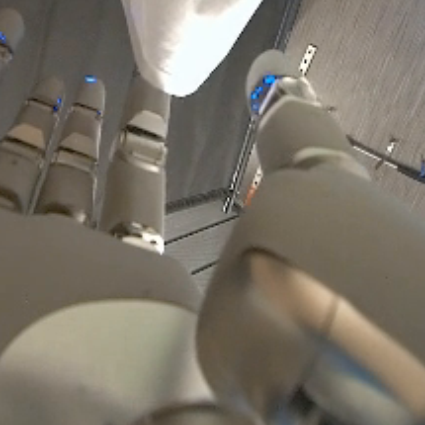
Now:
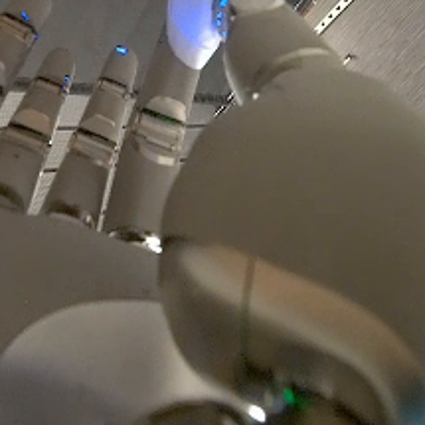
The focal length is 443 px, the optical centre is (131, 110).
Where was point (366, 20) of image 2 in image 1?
[331, 72]
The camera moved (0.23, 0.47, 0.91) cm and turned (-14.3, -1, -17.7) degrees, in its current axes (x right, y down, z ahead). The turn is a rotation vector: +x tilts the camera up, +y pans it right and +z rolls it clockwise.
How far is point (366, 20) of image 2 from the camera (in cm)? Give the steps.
Match in image 1: (331, 72)
Lens distortion: small, but non-square pixels can throw off triangulation
Depth: about 186.2 cm
